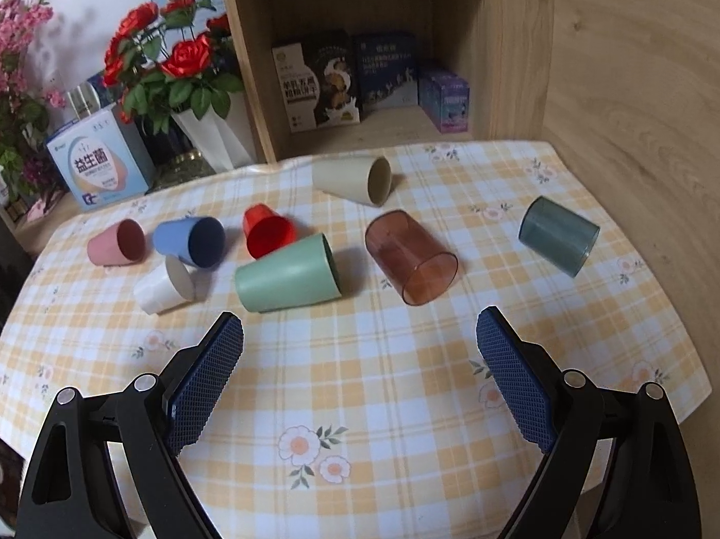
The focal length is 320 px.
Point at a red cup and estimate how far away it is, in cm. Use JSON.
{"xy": [268, 232], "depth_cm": 39.2}
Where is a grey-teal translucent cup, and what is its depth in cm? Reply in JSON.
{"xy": [552, 230], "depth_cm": 31.9}
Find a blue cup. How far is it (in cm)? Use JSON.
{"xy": [191, 239], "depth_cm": 38.0}
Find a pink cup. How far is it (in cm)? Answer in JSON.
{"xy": [122, 244], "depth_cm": 40.2}
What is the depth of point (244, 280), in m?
0.317
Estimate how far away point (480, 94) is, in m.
0.548
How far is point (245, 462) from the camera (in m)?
0.220
